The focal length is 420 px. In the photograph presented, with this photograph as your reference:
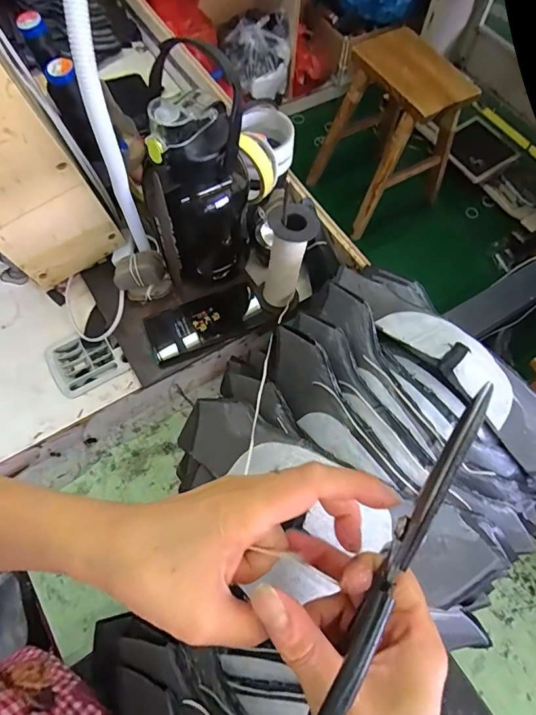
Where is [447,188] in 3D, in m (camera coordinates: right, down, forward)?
(0.746, -0.700, 1.751)

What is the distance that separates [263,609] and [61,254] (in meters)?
0.509

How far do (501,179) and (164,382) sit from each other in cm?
185.5

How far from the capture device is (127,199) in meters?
0.464

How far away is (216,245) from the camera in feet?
1.851

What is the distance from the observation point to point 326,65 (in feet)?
6.196

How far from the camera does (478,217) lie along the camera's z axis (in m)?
1.730

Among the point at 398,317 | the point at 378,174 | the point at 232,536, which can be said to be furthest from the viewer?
the point at 378,174

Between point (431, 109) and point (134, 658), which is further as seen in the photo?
point (431, 109)

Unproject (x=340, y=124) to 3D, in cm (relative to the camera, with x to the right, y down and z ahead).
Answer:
(26.3, -84.5, 153.2)

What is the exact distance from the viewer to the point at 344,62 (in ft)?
6.198

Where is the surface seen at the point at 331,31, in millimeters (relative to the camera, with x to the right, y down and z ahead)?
(275, -1418, 1836)

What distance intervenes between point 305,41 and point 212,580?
7.312 feet

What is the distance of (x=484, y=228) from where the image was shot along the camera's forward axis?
1692 millimetres

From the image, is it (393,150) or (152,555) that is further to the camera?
(393,150)

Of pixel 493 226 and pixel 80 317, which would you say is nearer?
pixel 80 317

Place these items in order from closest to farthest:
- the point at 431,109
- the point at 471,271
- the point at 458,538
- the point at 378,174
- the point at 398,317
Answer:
the point at 458,538
the point at 398,317
the point at 431,109
the point at 378,174
the point at 471,271

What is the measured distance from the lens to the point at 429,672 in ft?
0.613

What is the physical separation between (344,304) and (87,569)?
333mm

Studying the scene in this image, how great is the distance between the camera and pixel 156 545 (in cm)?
19.8

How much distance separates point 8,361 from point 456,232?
1677 millimetres

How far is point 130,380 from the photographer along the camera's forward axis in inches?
21.49

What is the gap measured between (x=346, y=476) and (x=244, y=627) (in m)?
0.088
